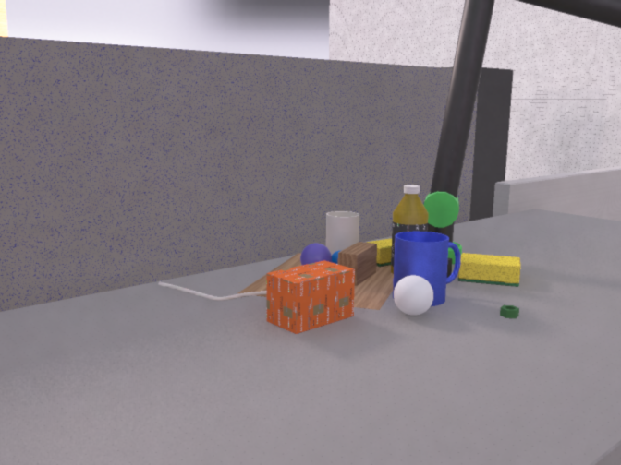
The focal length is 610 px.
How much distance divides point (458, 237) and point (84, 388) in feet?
3.506

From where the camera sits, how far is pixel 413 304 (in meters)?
0.945

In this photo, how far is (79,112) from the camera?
125.5 cm

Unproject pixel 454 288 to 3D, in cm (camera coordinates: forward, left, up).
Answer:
(112.1, -26.4, -10.3)

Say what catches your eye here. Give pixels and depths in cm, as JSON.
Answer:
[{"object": "ball", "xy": [413, 295], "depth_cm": 94.3}, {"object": "nut", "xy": [509, 312], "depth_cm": 96.2}, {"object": "block", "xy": [359, 260], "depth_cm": 113.0}, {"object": "mug", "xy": [425, 260], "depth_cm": 100.0}]

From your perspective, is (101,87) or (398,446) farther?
(101,87)

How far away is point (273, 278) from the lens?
913 millimetres

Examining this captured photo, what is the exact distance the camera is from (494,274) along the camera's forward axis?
1.141 m

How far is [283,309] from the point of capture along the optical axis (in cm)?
90.5

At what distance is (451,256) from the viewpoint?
4.196 ft

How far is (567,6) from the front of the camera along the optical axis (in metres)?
1.155

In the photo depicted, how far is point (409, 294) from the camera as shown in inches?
37.20

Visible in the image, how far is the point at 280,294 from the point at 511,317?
0.369m

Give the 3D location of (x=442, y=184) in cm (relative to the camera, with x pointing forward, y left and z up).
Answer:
(126.7, -27.4, 9.9)

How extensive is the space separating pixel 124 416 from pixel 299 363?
232 mm

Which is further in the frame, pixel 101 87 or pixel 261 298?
pixel 101 87

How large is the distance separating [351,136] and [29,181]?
0.892m

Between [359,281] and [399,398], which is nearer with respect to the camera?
[399,398]
